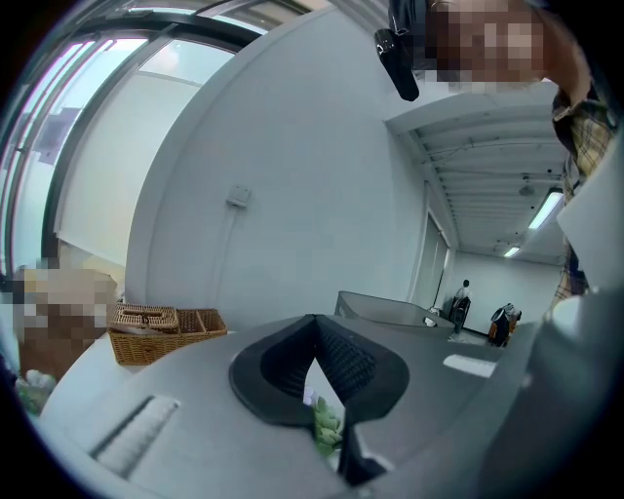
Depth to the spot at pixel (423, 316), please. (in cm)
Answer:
About 45.5 cm
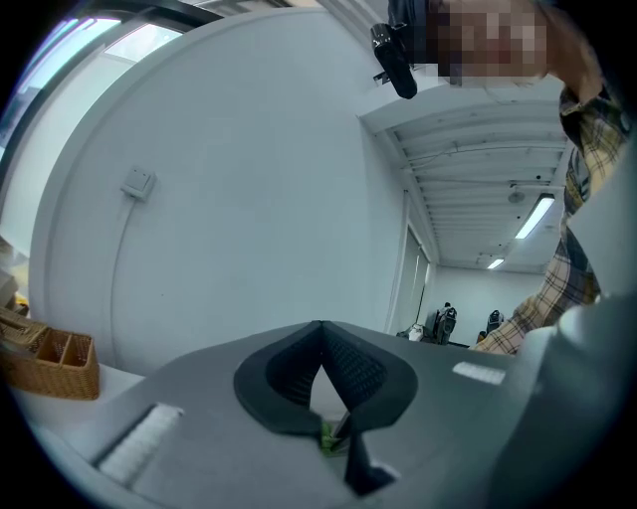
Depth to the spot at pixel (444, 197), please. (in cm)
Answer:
About 171.5 cm
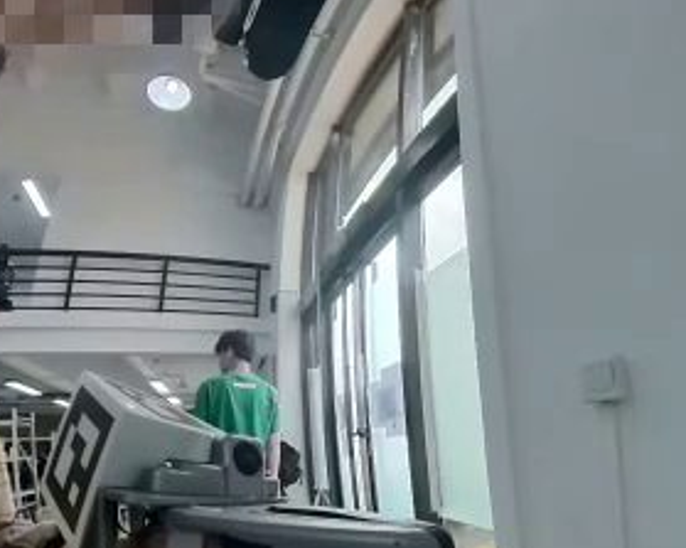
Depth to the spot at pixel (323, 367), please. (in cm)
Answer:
About 348.6 cm
